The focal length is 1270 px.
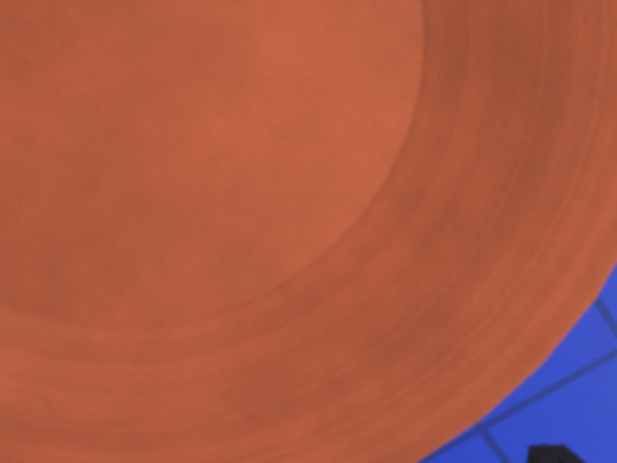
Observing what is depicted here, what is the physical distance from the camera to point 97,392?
0.998ft

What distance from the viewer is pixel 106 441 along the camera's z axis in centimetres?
30.5

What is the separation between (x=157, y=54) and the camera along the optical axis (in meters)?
0.272

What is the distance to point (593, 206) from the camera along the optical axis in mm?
282

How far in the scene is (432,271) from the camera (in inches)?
11.69
